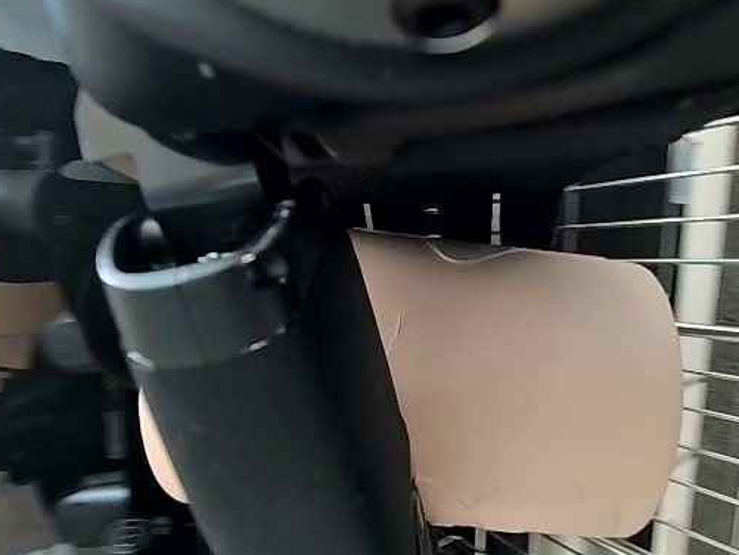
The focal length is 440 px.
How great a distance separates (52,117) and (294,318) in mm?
164

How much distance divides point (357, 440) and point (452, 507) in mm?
42

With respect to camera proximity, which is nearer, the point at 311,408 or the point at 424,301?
the point at 311,408

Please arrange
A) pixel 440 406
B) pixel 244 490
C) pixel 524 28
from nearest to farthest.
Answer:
pixel 524 28, pixel 244 490, pixel 440 406

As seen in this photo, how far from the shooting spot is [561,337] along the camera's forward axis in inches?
3.92

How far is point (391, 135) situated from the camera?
0.199 feet

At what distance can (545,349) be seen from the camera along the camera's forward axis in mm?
99

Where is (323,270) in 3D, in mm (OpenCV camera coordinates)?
(-7, -1, 69)

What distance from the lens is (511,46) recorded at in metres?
0.049

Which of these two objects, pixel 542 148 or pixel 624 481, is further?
pixel 624 481

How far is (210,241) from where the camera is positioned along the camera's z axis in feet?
0.223

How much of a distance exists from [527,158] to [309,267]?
3.7 cm

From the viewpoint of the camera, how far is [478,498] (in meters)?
0.097

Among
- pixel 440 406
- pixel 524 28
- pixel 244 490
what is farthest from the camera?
pixel 440 406

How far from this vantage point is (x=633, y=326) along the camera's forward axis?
0.341ft

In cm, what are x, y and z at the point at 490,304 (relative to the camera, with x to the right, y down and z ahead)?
(2.8, 0.6, 9.9)

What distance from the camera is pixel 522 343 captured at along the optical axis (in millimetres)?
98

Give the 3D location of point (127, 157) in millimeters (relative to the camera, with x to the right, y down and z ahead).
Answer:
(-33, -16, 67)

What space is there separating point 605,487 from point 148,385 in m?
0.099

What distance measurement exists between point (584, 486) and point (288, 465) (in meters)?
0.072

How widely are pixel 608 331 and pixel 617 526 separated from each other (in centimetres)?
4.8

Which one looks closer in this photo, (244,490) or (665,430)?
(244,490)

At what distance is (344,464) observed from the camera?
0.231 feet
